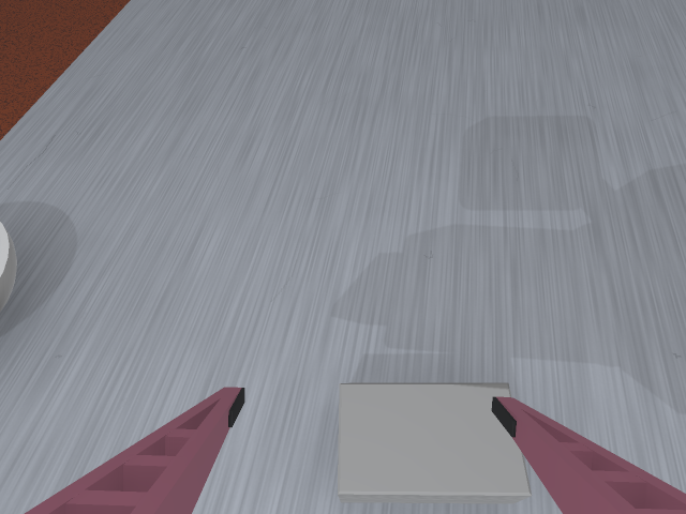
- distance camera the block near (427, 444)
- I'd estimate 146 millimetres.
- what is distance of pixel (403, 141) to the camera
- The depth is 266 millimetres.
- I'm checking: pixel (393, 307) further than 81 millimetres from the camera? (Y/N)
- Y
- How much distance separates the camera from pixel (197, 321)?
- 202 millimetres from the camera.
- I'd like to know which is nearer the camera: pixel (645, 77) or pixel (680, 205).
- Going with pixel (680, 205).
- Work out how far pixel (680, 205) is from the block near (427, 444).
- ~191 millimetres
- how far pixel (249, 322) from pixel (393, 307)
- Estimated: 66 millimetres.
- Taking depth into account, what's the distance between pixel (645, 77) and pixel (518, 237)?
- roughly 171 millimetres
